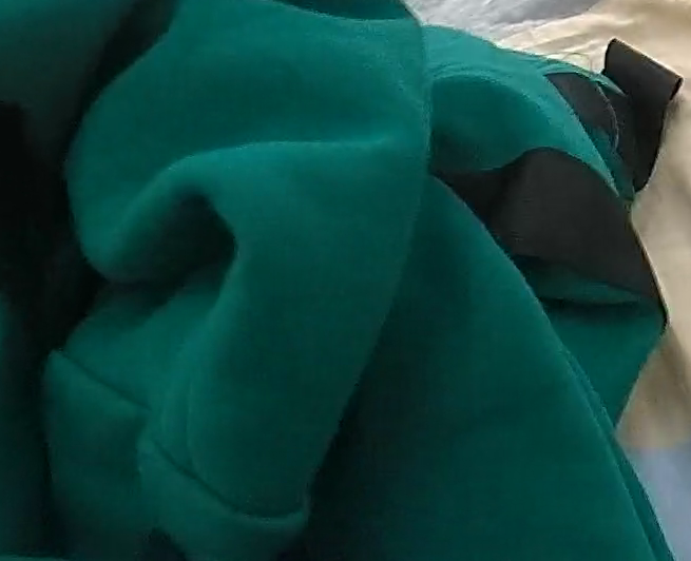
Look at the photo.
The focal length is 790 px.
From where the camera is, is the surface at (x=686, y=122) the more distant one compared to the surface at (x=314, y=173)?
yep

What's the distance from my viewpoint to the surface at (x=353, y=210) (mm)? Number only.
110

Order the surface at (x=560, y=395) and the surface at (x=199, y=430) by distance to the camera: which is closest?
surface at (x=199, y=430)

